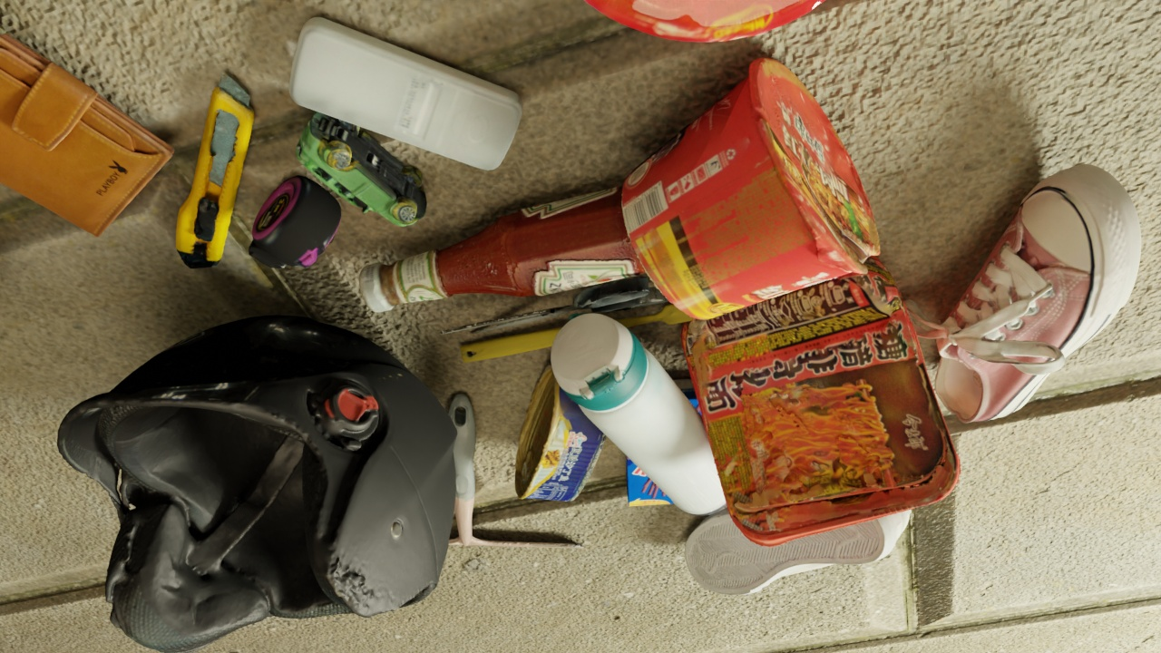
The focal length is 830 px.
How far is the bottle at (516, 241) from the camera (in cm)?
57.0
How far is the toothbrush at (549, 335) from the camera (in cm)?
65.2
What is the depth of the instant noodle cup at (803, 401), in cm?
62.6
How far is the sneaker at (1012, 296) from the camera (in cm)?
59.6
